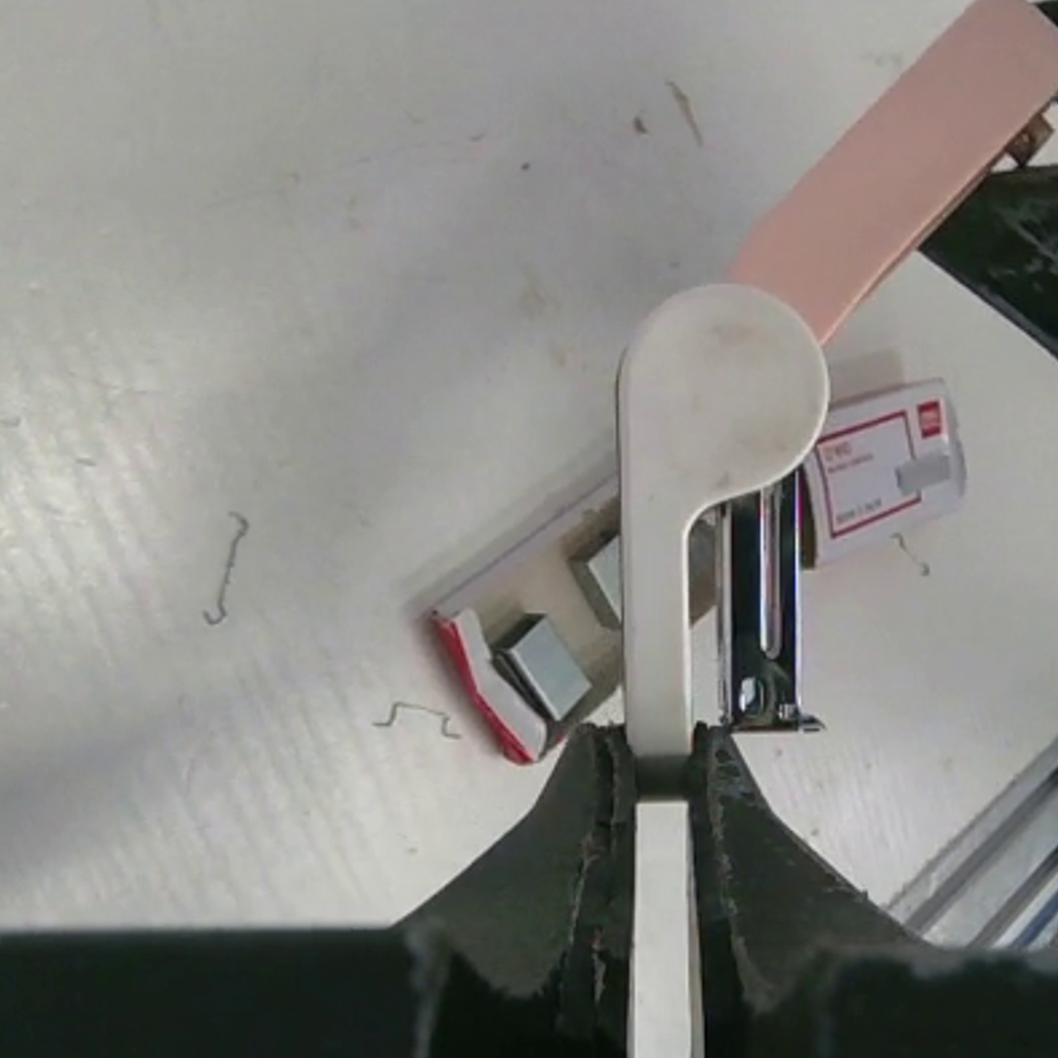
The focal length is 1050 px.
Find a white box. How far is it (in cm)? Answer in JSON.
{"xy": [887, 470], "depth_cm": 28.8}
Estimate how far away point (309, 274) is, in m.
0.195
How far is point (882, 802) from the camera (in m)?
0.320
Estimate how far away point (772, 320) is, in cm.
12.7
